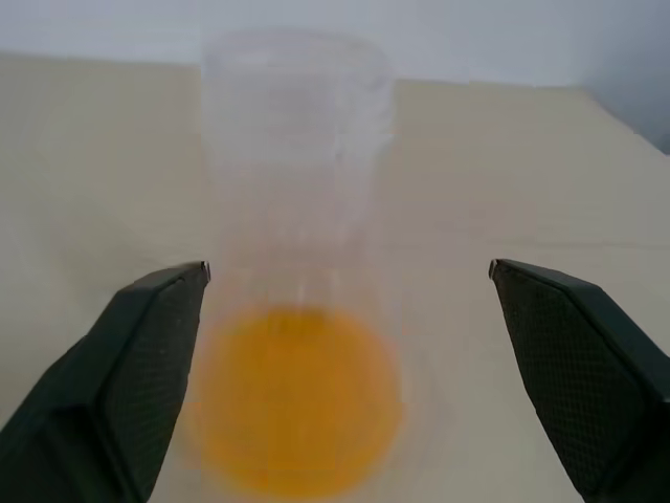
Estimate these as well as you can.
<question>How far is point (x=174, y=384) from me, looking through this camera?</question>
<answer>Approximately 7.8 cm.</answer>
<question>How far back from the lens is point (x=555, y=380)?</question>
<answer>Roughly 7.4 cm from the viewpoint.</answer>
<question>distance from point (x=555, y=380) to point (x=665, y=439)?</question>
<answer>I get 2.0 cm.</answer>
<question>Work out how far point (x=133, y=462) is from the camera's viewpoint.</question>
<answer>The camera is 6.3 cm from point (x=133, y=462).</answer>
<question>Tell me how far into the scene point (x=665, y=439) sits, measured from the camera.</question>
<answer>5.5 cm from the camera.</answer>
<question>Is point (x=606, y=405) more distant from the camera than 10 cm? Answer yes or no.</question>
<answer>No.</answer>
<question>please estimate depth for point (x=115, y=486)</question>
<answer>Depth: 6.0 cm.</answer>
